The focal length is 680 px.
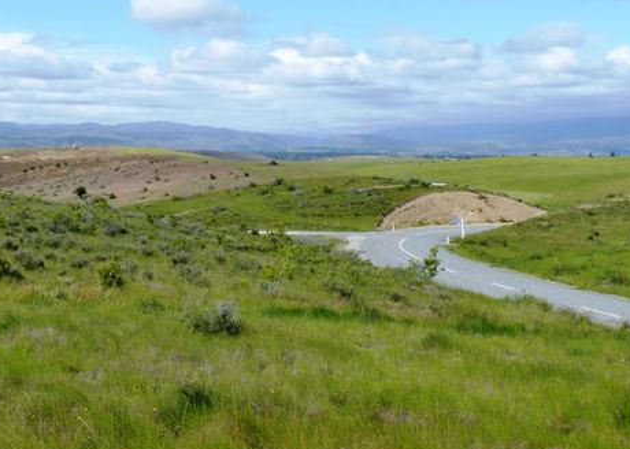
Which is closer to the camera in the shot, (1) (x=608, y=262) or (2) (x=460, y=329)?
(2) (x=460, y=329)

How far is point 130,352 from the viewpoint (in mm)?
10140

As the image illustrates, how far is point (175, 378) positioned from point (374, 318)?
8150 mm

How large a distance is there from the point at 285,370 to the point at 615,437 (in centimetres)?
430

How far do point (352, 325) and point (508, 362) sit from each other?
434cm

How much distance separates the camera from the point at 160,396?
735cm

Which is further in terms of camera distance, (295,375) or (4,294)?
(4,294)

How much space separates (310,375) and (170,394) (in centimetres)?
219

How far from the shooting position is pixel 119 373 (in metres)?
8.64

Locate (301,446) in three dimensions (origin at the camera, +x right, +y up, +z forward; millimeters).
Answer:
(-115, -1979, 5908)

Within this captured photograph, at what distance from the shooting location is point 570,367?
34.9 ft

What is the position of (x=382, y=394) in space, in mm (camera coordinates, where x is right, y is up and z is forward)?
(822, -2069, 8109)

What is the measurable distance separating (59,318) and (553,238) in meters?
40.3

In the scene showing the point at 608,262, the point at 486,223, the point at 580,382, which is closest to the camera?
the point at 580,382

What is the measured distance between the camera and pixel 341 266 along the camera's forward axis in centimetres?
3004

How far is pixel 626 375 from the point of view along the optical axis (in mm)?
10521

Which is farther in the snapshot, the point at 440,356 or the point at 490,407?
the point at 440,356

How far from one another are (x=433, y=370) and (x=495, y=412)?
2276mm

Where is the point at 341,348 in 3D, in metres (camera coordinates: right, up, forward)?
(0.45, -2.11, 11.40)

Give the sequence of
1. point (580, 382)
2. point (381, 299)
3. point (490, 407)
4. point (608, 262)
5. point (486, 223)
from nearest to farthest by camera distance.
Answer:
point (490, 407)
point (580, 382)
point (381, 299)
point (608, 262)
point (486, 223)

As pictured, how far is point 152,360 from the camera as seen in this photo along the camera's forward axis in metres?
9.68

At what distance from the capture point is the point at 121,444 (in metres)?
5.93

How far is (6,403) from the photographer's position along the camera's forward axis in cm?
710
